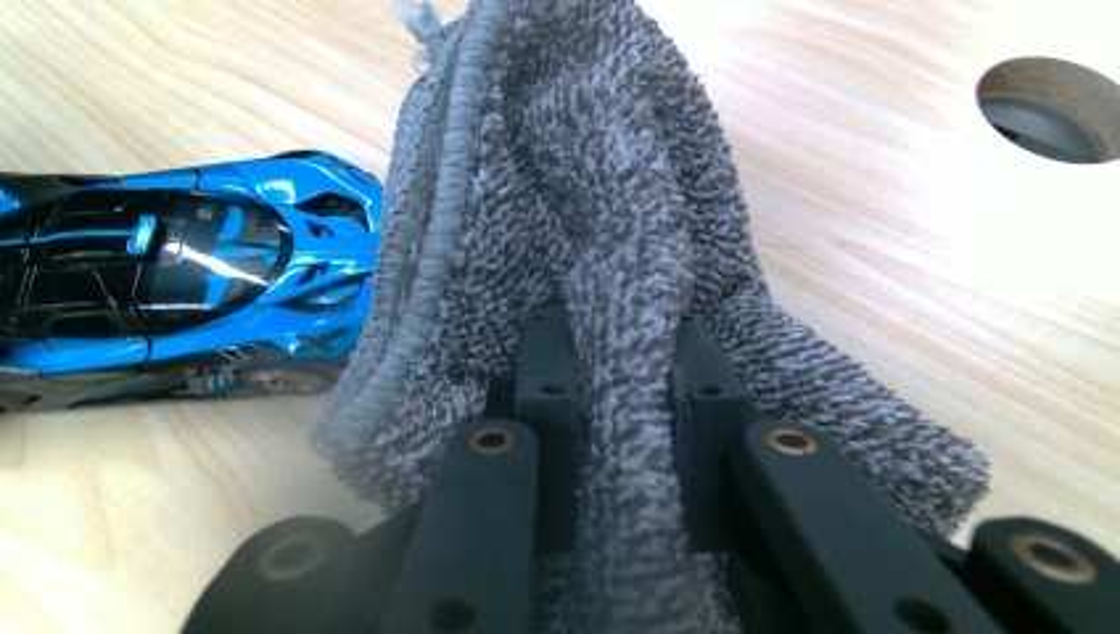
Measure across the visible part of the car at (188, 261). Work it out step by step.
Real size: about 6.2 cm
Edge pixels: (183, 169), (197, 396)
Size in the image = sqrt((197 - 183)^2 + (396 - 169)^2) = 227 px
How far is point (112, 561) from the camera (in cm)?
13.7
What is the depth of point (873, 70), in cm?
20.0
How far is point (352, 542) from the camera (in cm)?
6.0
